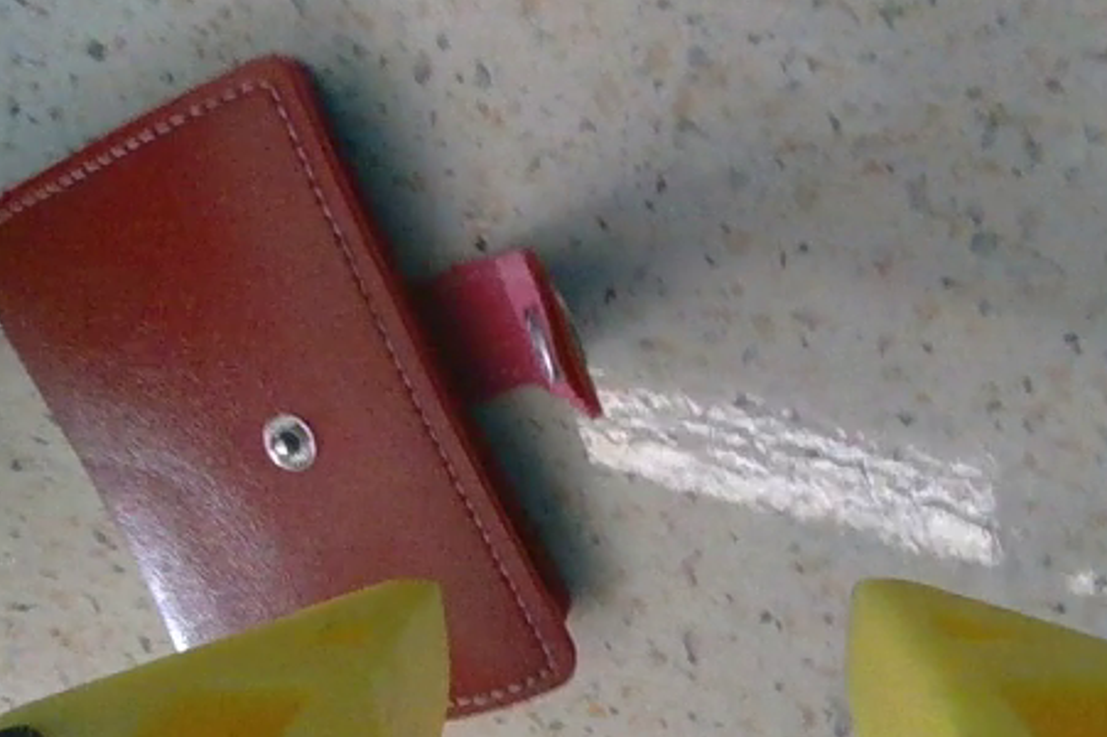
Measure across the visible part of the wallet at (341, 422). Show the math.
Real span ≈ 10.4 cm
Opposite edges: (165, 104), (498, 706)
Span in the image = √((498 − 165)² + (706 − 104)²) = 688 px
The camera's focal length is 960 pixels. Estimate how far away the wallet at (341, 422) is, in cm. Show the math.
Depth = focal length × real span / span in the image = 960 × 10.4 / 688 = 14.5 cm
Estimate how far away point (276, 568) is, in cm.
15.6
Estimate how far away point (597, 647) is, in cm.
16.2
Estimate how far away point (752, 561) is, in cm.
14.9
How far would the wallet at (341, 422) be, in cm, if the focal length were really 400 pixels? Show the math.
Depth = focal length × real span / span in the image = 400 × 10.4 / 688 = 6.0 cm
